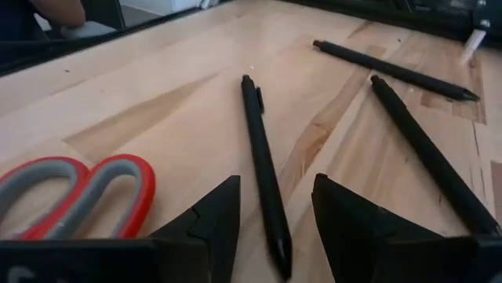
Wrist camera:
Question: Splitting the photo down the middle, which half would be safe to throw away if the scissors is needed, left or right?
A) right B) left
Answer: A

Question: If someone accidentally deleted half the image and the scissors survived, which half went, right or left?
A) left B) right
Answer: B

